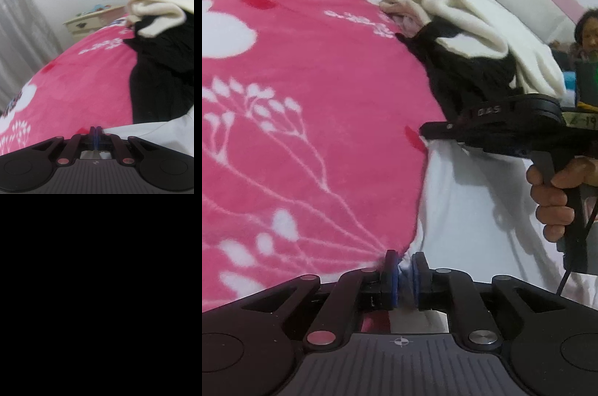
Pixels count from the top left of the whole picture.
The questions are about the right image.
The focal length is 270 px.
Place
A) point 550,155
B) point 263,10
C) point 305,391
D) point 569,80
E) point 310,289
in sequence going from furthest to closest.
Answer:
point 569,80
point 263,10
point 550,155
point 310,289
point 305,391

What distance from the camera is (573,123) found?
0.167m

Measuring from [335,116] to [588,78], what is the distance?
0.674ft

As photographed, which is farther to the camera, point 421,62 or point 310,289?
point 421,62

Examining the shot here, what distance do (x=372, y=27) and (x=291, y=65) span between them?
0.820ft

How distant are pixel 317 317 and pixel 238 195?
85 millimetres

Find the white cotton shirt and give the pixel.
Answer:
(475,231)

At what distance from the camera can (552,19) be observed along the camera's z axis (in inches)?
34.53

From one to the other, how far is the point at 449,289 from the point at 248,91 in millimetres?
184

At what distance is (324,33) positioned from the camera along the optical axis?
0.289 metres

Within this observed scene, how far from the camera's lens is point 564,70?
648 millimetres

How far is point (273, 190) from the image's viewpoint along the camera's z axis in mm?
137

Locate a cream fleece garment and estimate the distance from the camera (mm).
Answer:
(470, 27), 427 mm

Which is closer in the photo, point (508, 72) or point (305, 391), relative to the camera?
point (305, 391)

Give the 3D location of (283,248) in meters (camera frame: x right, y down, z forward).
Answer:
(-0.056, 0.024, 0.122)

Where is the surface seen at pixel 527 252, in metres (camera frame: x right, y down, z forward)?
(0.114, 0.049, 0.225)

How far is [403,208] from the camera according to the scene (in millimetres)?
193

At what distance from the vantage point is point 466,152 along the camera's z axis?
0.264 m

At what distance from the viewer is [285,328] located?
66 mm
